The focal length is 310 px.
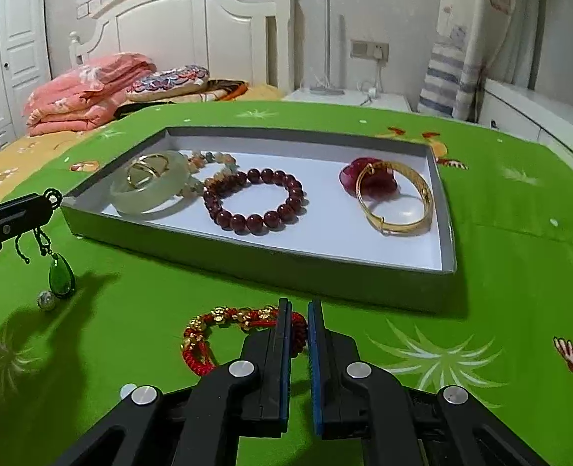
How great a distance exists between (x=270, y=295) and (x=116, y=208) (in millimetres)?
163

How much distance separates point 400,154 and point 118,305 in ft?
0.867

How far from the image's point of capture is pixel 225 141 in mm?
320

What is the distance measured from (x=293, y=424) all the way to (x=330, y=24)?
1.475 metres

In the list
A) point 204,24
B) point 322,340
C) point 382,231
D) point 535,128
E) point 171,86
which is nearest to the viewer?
point 322,340

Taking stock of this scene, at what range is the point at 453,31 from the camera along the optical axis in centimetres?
79.4

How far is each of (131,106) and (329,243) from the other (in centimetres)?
127.0

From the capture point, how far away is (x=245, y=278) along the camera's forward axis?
180 mm

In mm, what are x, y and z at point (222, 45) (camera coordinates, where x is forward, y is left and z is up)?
(1313, 324, 929)

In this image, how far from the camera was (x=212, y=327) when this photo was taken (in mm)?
155

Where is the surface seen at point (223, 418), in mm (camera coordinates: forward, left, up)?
(58, 14, -40)

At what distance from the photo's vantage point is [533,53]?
0.604 metres

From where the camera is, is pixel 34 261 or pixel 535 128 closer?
pixel 34 261

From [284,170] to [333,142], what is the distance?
0.055 meters

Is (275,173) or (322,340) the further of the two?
(275,173)

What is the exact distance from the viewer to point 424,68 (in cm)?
116.0

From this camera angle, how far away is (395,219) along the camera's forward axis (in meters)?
0.218

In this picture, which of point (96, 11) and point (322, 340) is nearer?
point (322, 340)

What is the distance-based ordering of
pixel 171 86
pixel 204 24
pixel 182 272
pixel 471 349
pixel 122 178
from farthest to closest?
pixel 204 24 → pixel 171 86 → pixel 122 178 → pixel 182 272 → pixel 471 349

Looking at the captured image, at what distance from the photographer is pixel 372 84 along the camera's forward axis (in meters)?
1.283

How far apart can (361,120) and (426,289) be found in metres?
0.340

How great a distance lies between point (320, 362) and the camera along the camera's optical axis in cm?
7.9

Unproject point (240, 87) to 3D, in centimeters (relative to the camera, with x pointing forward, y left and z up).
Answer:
(127.8, 21.0, 65.4)
